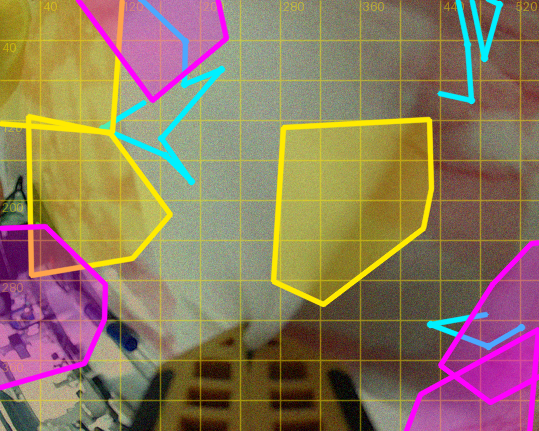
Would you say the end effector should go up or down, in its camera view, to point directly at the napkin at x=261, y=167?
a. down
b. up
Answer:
b. up
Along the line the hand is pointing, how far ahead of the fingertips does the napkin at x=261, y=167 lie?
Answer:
1.6 cm
